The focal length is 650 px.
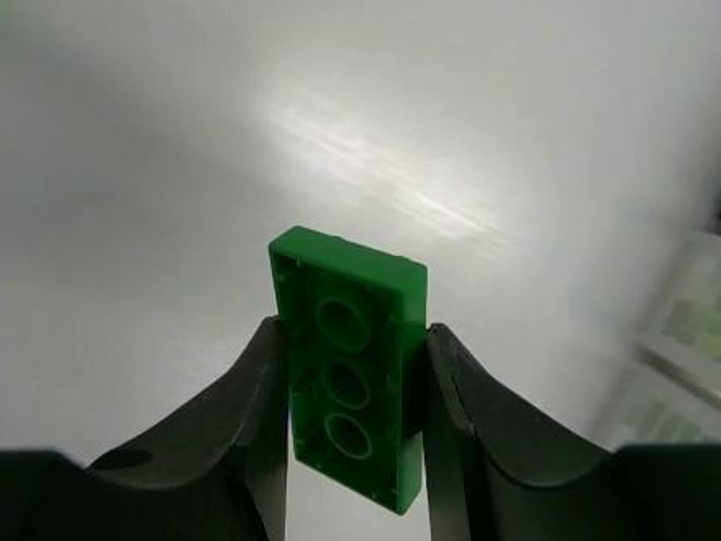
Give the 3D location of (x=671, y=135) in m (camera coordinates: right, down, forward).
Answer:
(0.170, -0.074, 0.345)

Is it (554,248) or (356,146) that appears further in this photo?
(554,248)

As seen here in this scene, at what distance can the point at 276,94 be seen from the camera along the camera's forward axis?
0.987 ft

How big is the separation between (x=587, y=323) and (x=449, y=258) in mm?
94

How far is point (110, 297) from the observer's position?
0.310 meters

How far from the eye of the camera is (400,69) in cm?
30.9

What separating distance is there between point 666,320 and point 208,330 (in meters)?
0.252

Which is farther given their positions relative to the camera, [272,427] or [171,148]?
[171,148]

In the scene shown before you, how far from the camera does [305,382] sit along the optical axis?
105mm

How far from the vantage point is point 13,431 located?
1.043 feet

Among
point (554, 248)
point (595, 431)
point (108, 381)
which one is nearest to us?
point (108, 381)

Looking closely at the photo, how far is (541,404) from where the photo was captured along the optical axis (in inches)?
14.68

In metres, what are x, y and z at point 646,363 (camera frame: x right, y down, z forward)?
(0.165, 0.053, 0.372)

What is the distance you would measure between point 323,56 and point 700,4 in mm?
204

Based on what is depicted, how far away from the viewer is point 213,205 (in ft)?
1.011

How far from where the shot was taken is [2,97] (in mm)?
279

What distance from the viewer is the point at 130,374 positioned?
32.2 centimetres

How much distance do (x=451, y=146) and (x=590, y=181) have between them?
8.2cm

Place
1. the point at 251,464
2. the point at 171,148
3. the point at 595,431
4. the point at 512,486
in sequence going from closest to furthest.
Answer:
1. the point at 512,486
2. the point at 251,464
3. the point at 171,148
4. the point at 595,431

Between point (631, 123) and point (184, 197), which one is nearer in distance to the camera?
point (184, 197)

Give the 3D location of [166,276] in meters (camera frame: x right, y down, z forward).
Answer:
(-0.094, 0.003, 0.313)

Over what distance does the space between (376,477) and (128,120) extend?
0.712 ft

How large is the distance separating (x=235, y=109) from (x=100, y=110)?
0.195 ft
